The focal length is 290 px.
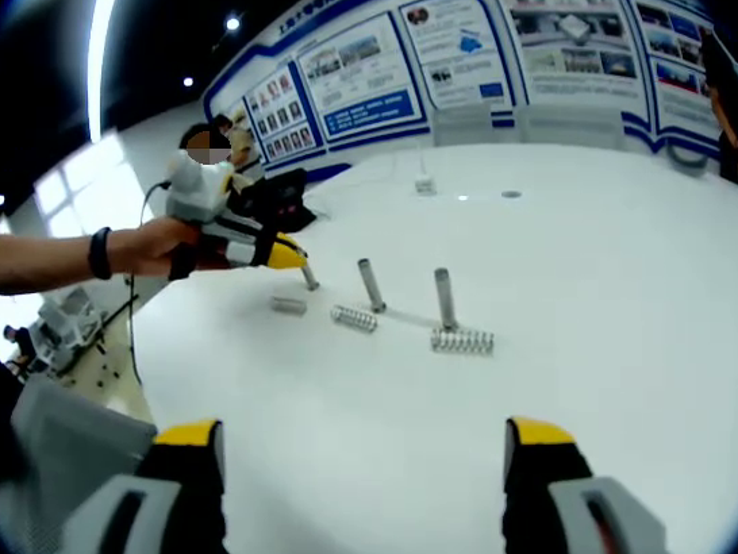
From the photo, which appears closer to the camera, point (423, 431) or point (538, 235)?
point (423, 431)

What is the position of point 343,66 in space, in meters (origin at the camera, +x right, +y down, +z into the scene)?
(-0.221, -1.941, 2.085)

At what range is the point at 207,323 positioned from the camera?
37.3 centimetres

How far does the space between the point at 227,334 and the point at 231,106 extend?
4.188 meters

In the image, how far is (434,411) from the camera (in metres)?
0.176

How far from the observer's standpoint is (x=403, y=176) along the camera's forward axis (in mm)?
748

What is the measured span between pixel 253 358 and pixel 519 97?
2187mm

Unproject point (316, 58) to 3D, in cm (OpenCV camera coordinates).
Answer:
(-49.6, -215.0, 214.6)

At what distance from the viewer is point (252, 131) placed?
3.268 metres

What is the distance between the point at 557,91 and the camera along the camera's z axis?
1.297 meters

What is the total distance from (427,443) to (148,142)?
4.890 m

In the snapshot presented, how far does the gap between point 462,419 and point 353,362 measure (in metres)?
0.108

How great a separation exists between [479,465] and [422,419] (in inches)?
2.07

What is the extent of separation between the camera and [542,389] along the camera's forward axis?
0.523 ft

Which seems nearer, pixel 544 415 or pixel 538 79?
pixel 544 415

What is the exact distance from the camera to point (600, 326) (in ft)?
0.589

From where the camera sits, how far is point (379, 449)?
16.3 centimetres

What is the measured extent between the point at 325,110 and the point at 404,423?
2993 millimetres

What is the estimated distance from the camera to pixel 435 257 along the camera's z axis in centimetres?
34.4

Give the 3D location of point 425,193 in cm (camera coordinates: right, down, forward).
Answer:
(11.0, -16.4, 53.5)

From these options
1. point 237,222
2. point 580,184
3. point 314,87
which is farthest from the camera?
point 314,87

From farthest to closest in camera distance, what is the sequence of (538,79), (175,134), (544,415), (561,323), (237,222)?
1. (175,134)
2. (538,79)
3. (237,222)
4. (561,323)
5. (544,415)
